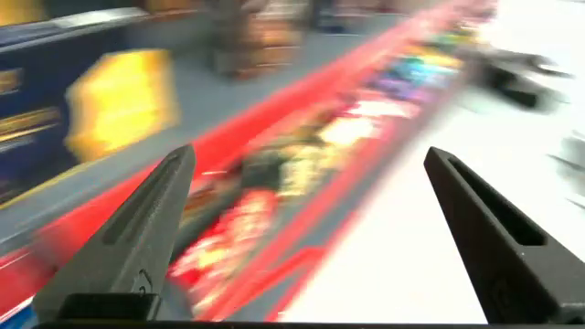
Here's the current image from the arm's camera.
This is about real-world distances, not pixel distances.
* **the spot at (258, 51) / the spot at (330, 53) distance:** 12.8 cm
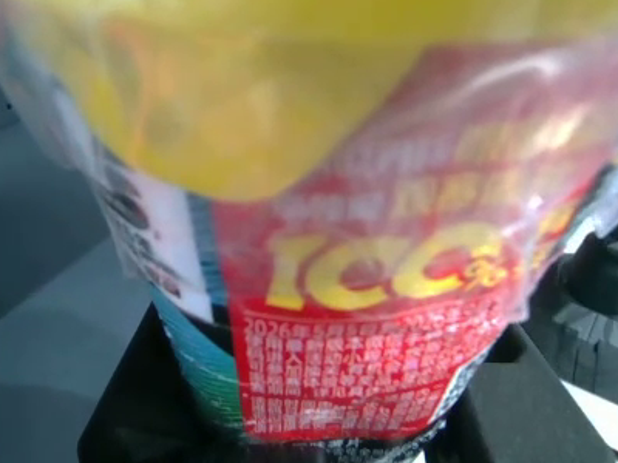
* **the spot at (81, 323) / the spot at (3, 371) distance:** 5.1 cm
